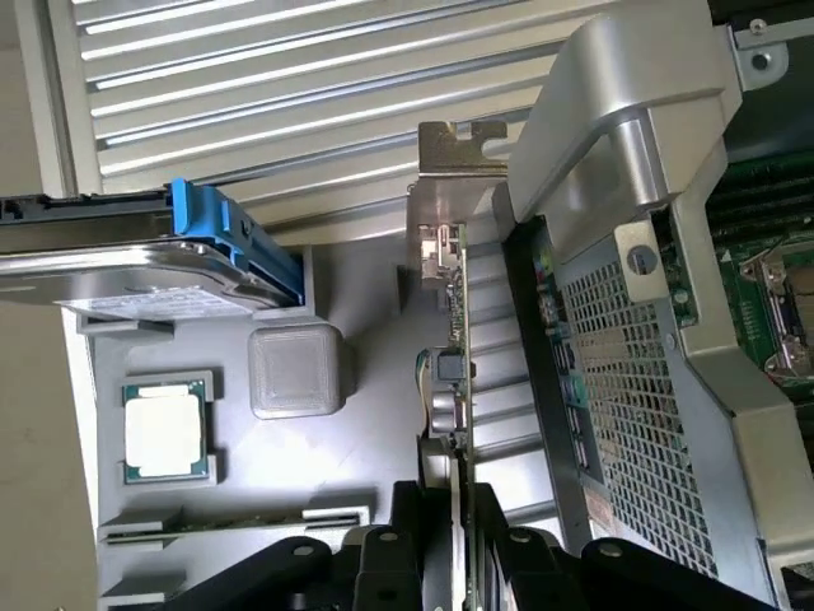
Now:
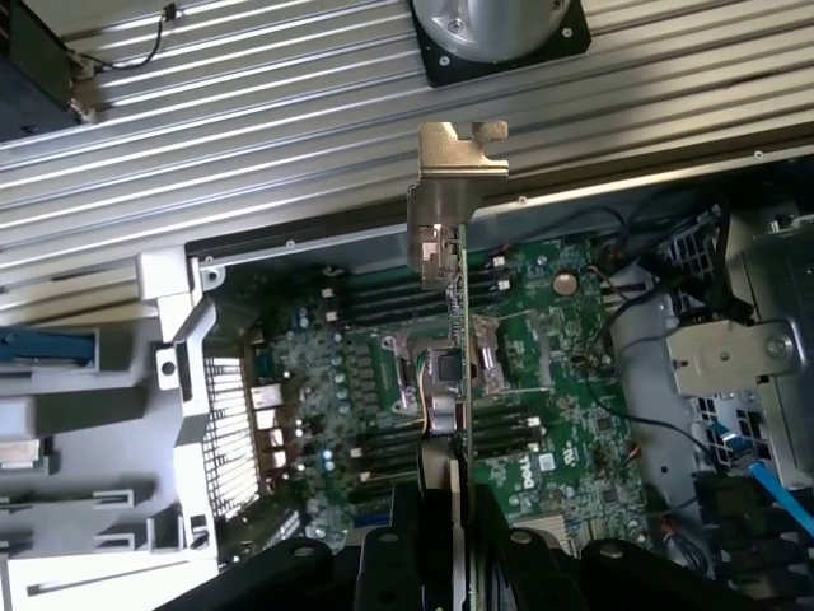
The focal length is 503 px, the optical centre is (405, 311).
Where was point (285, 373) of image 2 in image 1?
hidden
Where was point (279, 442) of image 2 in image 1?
hidden
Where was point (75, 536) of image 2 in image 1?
hidden
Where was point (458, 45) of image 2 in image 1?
out of view
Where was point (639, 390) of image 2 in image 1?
out of view
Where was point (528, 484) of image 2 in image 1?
out of view
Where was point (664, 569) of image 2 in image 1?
on the gripper
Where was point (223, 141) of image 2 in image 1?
out of view
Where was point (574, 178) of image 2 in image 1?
out of view
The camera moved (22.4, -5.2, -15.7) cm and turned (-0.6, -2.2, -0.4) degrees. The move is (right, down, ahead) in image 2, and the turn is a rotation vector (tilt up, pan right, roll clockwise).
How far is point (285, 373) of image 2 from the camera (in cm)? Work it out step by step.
Match in image 1: hidden, so can't triangulate
Depth by eye ≈ 42.5 cm
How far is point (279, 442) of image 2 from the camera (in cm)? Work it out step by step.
Match in image 1: hidden, so can't triangulate
Depth by eye ≈ 41.8 cm
